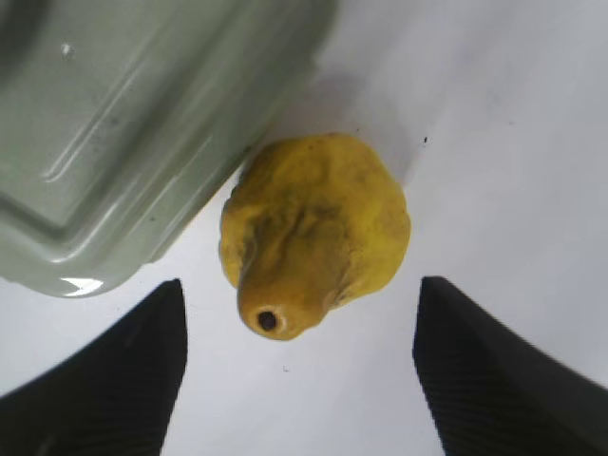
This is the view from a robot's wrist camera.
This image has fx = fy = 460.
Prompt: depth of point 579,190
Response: 0.218 m

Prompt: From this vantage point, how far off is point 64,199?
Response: 0.144 m

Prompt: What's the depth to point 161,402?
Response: 0.100 m

